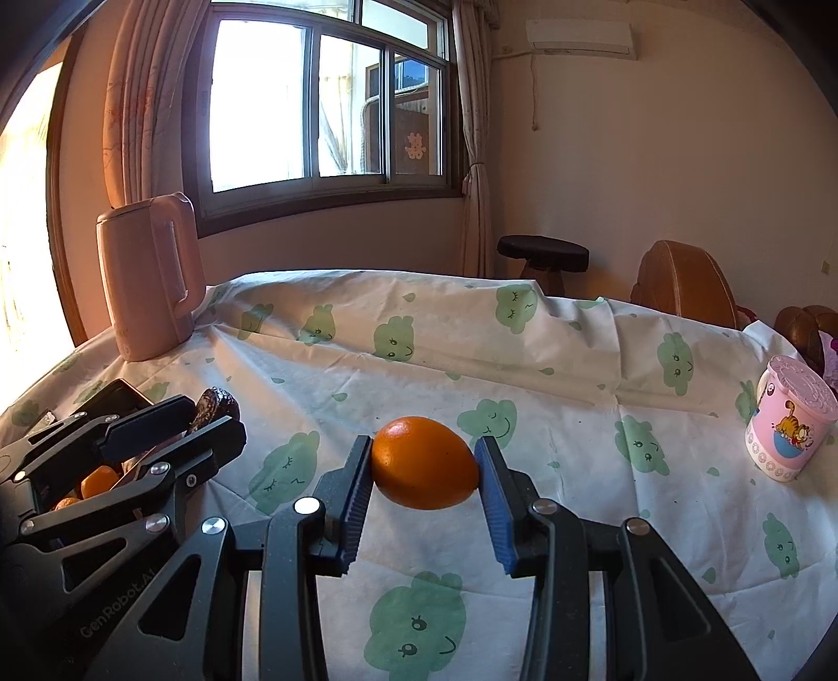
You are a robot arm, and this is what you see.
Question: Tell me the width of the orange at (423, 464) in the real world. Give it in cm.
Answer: 3.6 cm

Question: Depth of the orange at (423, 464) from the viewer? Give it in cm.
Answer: 10.0 cm

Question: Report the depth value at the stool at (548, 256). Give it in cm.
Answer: 171.5 cm

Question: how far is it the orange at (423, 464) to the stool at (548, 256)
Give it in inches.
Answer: 74.4 in

